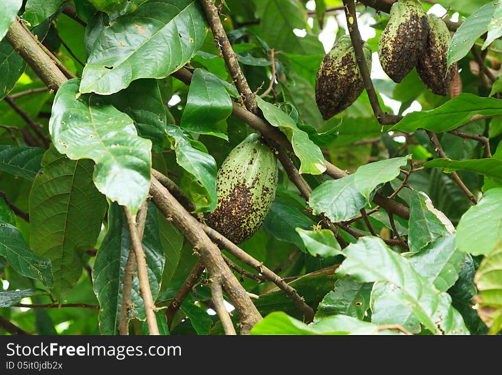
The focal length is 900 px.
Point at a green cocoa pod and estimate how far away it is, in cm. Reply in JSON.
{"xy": [245, 189], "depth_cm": 141.9}
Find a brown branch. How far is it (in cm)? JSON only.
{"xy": [206, 253], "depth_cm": 127.2}
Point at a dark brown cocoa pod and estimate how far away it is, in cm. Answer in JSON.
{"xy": [339, 78], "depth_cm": 158.5}
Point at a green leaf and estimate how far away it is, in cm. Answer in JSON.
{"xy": [64, 217], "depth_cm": 156.7}
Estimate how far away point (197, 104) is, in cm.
140.8
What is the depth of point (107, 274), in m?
1.409
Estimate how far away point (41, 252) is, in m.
1.557
